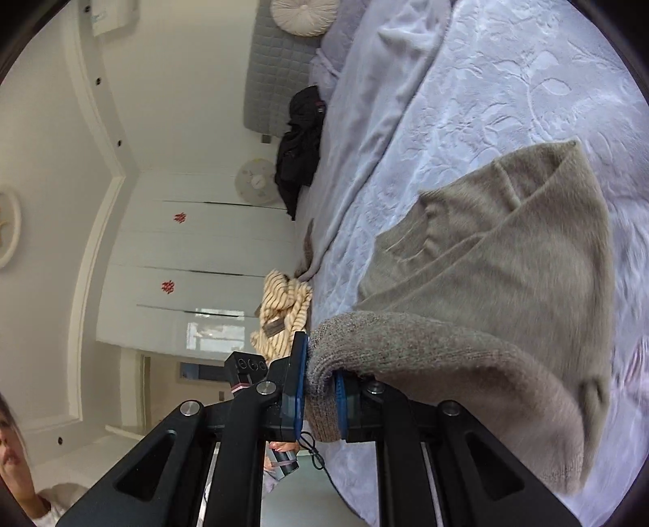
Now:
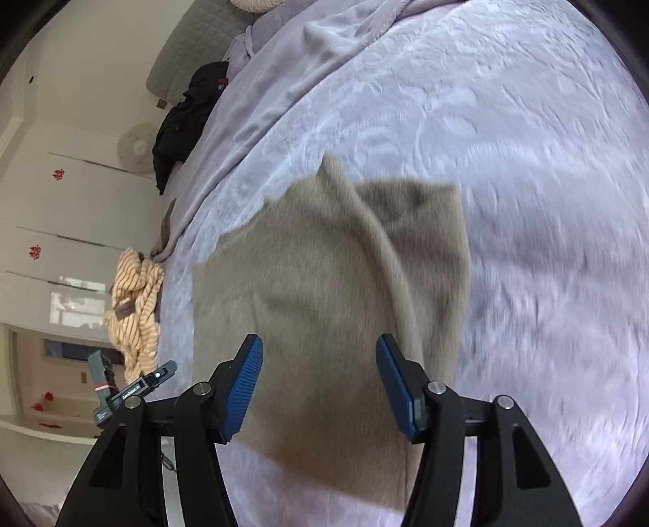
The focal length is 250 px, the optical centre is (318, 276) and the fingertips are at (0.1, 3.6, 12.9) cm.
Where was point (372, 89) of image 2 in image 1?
[473, 73]
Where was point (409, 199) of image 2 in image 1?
[546, 161]
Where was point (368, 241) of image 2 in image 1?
[522, 210]
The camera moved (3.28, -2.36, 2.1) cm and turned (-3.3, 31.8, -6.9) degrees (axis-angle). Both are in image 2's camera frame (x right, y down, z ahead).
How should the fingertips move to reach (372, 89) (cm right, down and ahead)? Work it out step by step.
In image 1: (473, 73)
Lens distortion: too large to triangulate
Depth ≈ 21.0 cm
Right of the camera ≈ 5.8 cm
Down from the camera ≈ -20.3 cm
From the fingertips = (right, down, depth) - fingertips = (5.8, -20.3, 21.0) - (0.1, 3.6, 12.9) = (5.7, -23.9, 8.1) cm
Would the fingertips close on that exact spot? no
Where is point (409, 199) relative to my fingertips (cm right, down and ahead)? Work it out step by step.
In image 1: (546, 161)
Lens distortion: too large to triangulate
Depth ≈ 16.2 cm
Right of the camera ≈ 6.4 cm
Down from the camera ≈ -5.5 cm
From the fingertips = (right, down, depth) - fingertips = (6.4, -5.5, 16.2) - (0.1, 3.6, 12.9) = (6.3, -9.1, 3.3) cm
Would the fingertips close on that exact spot? no
